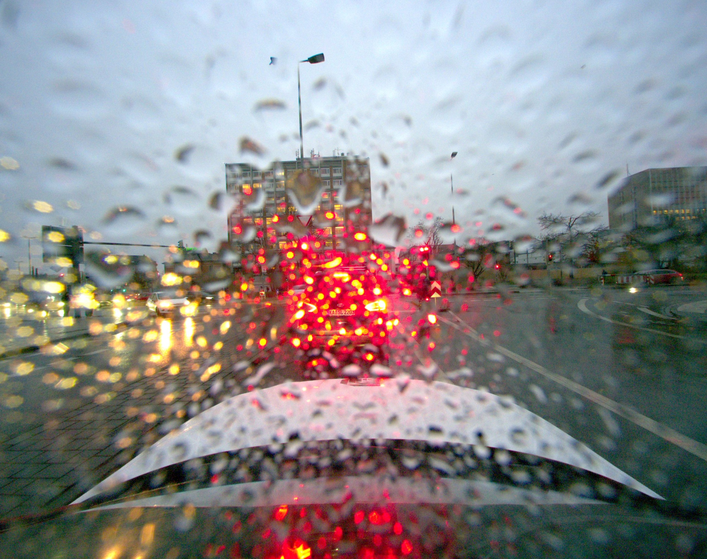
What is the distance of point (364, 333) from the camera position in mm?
4785

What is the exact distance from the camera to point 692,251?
43825 mm

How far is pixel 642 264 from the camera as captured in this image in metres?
54.8

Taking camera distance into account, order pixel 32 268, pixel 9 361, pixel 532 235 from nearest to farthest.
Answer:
1. pixel 9 361
2. pixel 532 235
3. pixel 32 268

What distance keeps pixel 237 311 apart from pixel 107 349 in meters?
22.1

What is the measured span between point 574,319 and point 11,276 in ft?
277

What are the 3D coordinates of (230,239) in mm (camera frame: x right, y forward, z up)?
(-37768, 77973, 11204)

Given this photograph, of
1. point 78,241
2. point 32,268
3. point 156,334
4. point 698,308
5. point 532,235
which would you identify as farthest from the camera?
point 32,268

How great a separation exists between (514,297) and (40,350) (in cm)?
2036

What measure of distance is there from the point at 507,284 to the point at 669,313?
112 ft

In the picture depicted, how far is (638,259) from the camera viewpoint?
5472 cm

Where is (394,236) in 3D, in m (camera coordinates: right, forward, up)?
(2.15, 15.87, 2.43)

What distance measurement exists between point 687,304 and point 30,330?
27731 millimetres

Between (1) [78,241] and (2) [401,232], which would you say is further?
(1) [78,241]

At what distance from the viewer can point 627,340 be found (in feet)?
19.8

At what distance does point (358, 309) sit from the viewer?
483 centimetres

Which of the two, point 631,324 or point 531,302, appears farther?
point 531,302

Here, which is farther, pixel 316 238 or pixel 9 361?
pixel 316 238

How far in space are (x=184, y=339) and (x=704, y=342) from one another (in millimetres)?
20682

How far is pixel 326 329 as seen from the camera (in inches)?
188

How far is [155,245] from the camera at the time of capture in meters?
23.1

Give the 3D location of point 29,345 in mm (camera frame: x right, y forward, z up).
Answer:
(-9524, 7649, -1942)

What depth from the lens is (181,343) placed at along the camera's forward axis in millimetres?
15706
